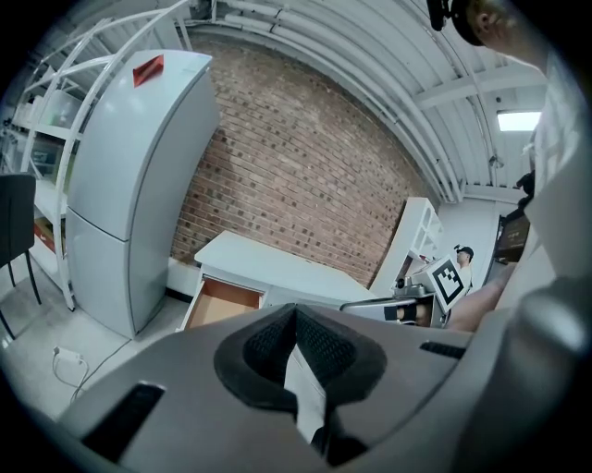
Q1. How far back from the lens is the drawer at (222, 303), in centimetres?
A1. 62.1 cm

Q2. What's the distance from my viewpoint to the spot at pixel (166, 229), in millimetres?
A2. 726 mm

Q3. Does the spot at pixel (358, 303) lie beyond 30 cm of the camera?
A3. No

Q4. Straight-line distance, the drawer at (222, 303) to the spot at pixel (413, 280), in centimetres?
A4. 76.4 cm

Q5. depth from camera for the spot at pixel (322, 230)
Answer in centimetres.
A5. 130.3 cm

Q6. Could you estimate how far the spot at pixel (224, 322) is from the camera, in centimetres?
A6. 6.8 cm

